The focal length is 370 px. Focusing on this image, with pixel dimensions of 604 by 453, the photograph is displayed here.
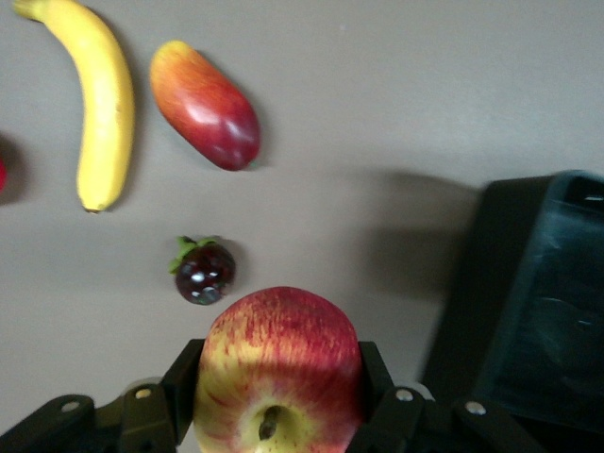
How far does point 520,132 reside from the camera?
1.233ft

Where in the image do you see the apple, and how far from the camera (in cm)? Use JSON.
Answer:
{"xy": [279, 369], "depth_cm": 12.1}

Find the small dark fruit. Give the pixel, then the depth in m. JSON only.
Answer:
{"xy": [204, 272], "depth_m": 0.338}

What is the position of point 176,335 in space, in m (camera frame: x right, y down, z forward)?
(-0.145, 0.118, 0.409)

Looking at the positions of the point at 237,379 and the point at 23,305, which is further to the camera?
the point at 23,305

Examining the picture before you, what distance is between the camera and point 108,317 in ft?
1.309

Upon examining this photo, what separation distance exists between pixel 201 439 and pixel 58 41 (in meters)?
0.373

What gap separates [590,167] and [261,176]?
35.1 centimetres

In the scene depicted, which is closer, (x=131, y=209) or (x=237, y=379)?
(x=237, y=379)

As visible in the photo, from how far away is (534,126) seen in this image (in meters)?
0.375

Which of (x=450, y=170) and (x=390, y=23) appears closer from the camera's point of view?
(x=390, y=23)

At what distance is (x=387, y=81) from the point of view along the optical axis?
356 millimetres

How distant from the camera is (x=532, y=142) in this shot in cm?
37.9

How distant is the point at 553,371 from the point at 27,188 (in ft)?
2.023

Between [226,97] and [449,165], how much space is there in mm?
233

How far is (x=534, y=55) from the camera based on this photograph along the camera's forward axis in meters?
0.359

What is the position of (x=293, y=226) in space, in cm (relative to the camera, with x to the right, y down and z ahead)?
(-1.2, -0.4, 38.6)

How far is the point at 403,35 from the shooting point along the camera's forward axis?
1.139ft

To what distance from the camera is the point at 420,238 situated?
0.397m
